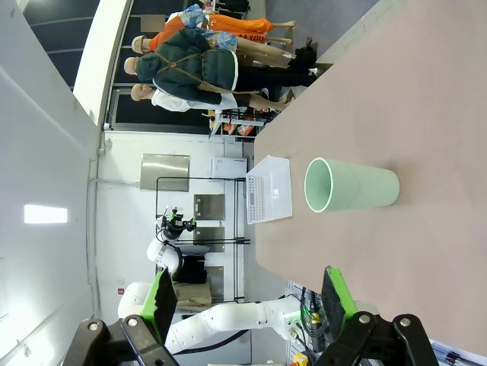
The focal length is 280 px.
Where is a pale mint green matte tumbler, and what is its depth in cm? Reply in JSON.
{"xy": [337, 184], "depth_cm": 39.2}
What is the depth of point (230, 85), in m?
2.012
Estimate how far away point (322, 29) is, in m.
2.146
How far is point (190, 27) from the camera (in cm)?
200.3
